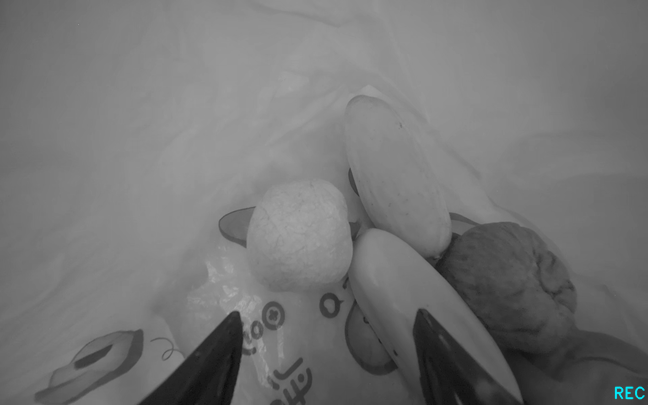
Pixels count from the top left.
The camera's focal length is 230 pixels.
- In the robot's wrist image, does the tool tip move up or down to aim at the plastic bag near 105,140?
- up
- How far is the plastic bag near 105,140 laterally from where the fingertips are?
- left by 6.8 inches
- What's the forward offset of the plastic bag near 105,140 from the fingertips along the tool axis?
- 4.6 inches
